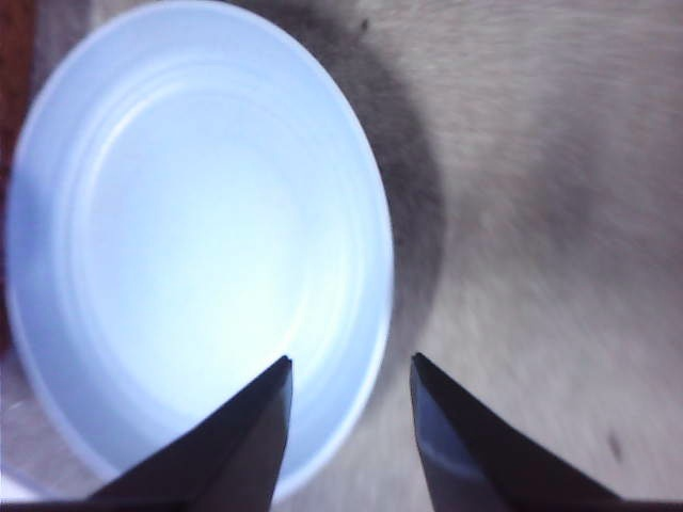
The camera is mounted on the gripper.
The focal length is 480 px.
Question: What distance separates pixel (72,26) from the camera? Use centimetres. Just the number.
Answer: 24.2

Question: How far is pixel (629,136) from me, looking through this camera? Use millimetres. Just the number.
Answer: 146

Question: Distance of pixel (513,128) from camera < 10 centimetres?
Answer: No

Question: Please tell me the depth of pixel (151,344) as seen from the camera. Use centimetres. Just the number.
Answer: 22.8

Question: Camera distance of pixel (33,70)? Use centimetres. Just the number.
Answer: 25.5

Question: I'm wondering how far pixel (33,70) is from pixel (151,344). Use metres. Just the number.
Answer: 0.160

